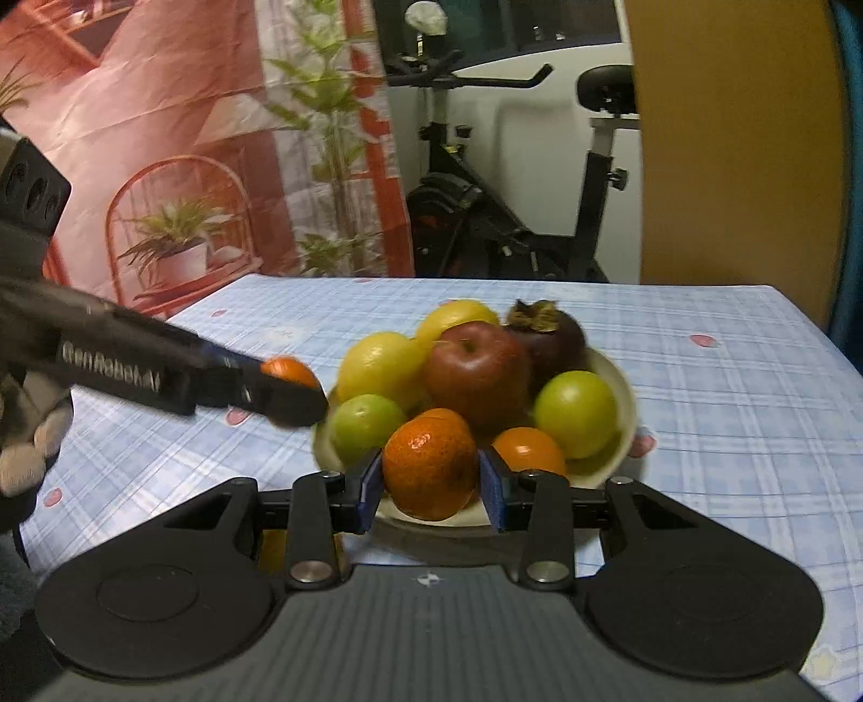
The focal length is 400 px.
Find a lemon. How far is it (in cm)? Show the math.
Pixel: (457, 308)
Edge pixels: (415, 334), (488, 307)
Span in pixels = √((488 - 415)² + (334 - 307)²) = 78 px
Actual span ≈ 5.5 cm
Distance from the camera = focal length × actual span / span in pixels = 400 × 5.5 / 78 = 28.2 cm
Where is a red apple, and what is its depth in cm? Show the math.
Pixel: (478, 369)
Edge pixels: (434, 343), (526, 404)
Span in pixels = √((526 - 434)² + (404 - 343)²) = 110 px
Actual span ≈ 6.2 cm
Distance from the camera = focal length × actual span / span in pixels = 400 × 6.2 / 110 = 22.5 cm
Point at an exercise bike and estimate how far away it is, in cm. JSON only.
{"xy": [465, 230], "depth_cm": 124.4}
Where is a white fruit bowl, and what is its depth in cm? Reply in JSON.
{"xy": [588, 471], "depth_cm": 19.5}
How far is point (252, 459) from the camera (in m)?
0.257
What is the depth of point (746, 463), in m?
0.180
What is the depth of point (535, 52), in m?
1.047
